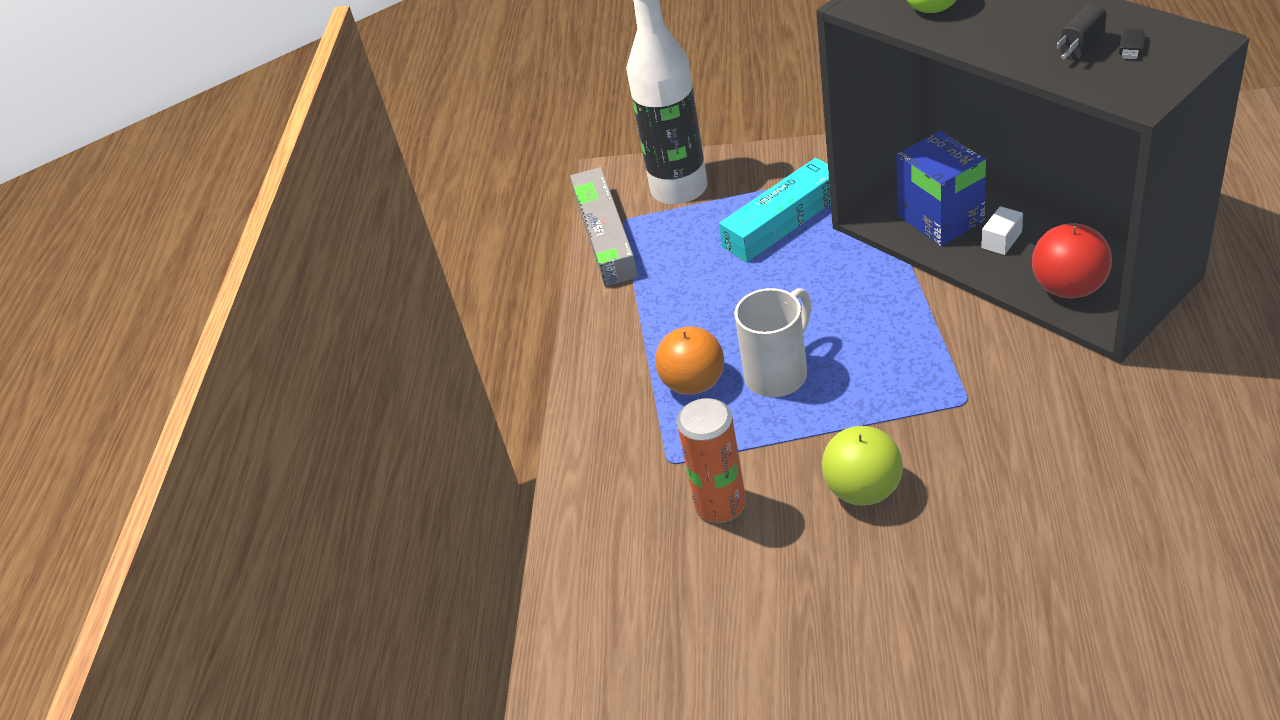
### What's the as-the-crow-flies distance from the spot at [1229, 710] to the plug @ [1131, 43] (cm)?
61 cm

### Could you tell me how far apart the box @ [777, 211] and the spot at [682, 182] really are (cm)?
15 cm

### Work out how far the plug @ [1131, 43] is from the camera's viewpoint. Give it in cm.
125 cm

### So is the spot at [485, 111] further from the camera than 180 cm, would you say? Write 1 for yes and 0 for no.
1

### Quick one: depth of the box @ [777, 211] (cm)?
158 cm

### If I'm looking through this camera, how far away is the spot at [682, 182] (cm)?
167 cm

